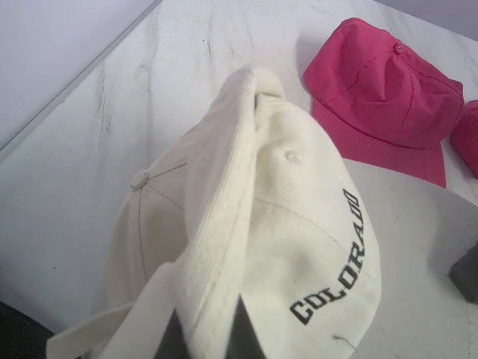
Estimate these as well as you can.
What depth does the camera see the cap at <388, 104> at (cm)? Answer in a sentence. The range from the camera to the cap at <388, 104> is 30.6 centimetres.
Determine the left-right offset of the cap at <388, 104> from the fingertips. Give it in cm. Answer in a sentence. The TCP must translate sideways to align with the cap at <388, 104>, by 21.2 centimetres to the right.
